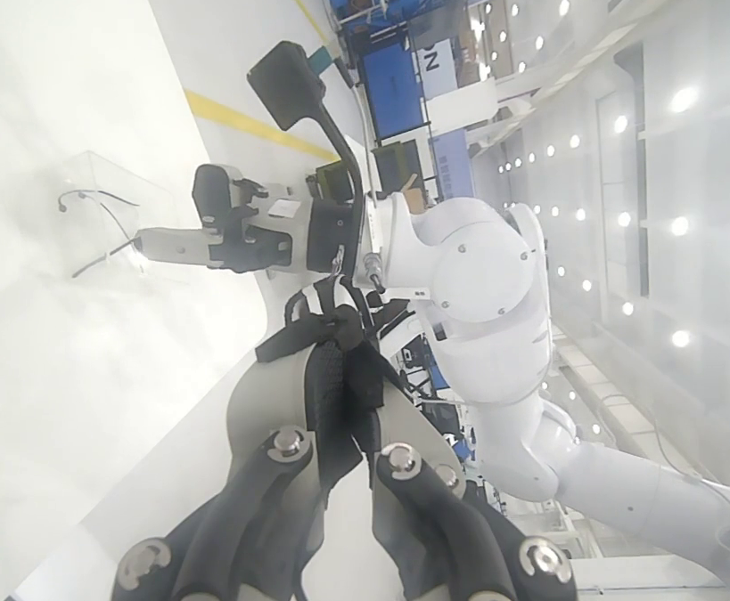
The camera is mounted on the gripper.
How far does the camera sit from the box at pixel column 104, row 184 in m?

0.37 metres

Where along the depth axis is the spot at column 674, row 91, counting from the camera in m?

5.18 metres

For this photo, is the spot at column 721, row 199 or the spot at column 345, row 263 closer to the camera?

The spot at column 345, row 263

How far away does the spot at column 383, row 85 sit from the point where this was shot in m?

5.67 metres

